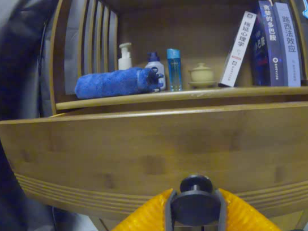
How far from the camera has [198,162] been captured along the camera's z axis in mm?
135

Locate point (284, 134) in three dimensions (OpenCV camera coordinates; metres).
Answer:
(0.099, 0.017, 0.116)

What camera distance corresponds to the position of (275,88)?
24.3 centimetres

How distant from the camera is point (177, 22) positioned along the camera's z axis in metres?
0.583

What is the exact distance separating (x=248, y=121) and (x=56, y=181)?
0.206 metres

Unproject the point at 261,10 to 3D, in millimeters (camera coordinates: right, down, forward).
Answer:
(249, -312, 337)

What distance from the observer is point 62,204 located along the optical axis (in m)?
0.182

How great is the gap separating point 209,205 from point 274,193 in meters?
0.076

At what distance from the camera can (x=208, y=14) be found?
0.554 meters

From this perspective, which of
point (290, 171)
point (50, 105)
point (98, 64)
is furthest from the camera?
point (50, 105)

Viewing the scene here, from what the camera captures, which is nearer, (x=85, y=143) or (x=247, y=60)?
(x=85, y=143)

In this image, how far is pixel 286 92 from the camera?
23.7 cm

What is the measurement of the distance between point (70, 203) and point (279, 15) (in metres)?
0.565

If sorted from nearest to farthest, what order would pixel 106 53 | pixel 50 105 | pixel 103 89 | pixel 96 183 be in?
pixel 96 183 < pixel 103 89 < pixel 106 53 < pixel 50 105

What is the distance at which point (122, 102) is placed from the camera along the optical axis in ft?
0.986

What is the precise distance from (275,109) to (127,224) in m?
0.133

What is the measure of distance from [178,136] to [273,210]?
0.419ft

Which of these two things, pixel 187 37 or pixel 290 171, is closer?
pixel 290 171

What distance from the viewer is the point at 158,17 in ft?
1.950

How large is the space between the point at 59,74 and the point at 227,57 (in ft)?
1.556

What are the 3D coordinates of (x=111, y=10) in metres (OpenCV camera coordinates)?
(-0.184, -0.441, 0.574)

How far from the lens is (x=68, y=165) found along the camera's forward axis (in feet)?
0.541

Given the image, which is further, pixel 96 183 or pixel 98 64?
pixel 98 64
